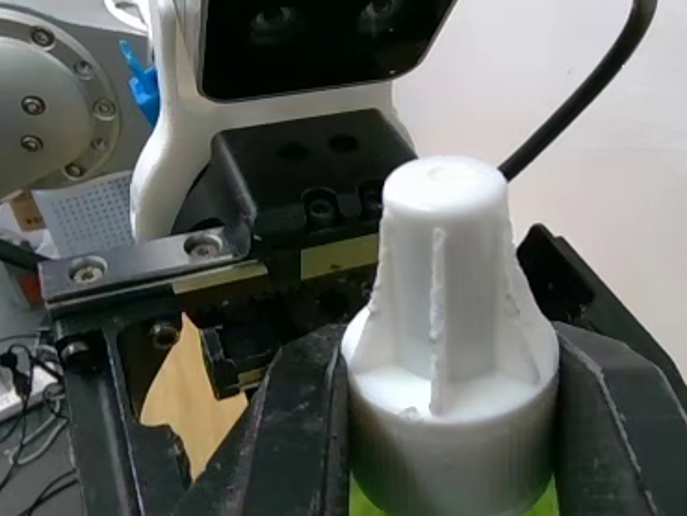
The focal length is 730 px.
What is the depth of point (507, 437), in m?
0.081
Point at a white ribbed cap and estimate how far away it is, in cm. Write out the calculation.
Position in the image: (452, 346)
Edge pixels: (344, 345), (556, 345)
Size in pixels = 556 - 344 = 212 px
Real size ≈ 2.5 cm
Distance = focal length * real size / size in pixels = 730 * 2.5 / 212 = 8.6 cm
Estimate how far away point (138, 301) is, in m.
0.125
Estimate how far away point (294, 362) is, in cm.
8.4
